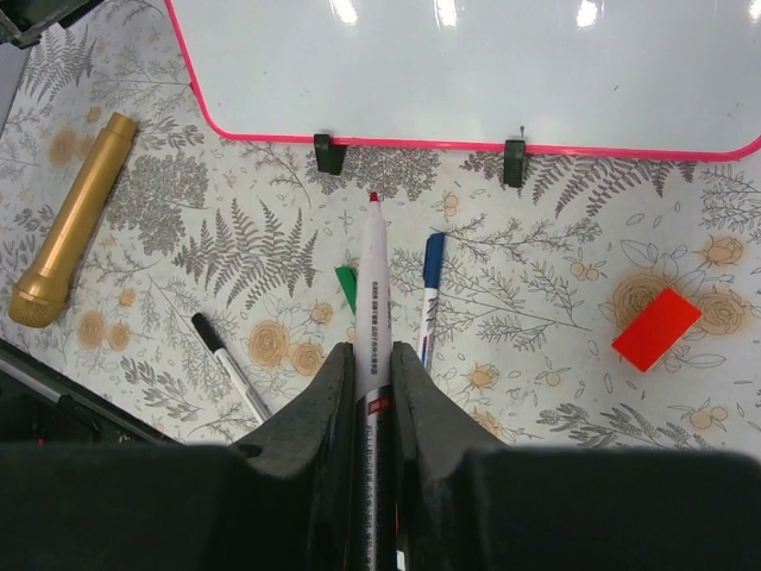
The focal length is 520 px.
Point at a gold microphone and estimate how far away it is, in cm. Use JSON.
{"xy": [39, 288], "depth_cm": 50.7}
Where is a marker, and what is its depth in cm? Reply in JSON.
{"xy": [208, 333], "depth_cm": 45.5}
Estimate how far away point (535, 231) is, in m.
0.368
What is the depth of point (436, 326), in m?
0.385
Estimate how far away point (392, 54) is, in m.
0.346
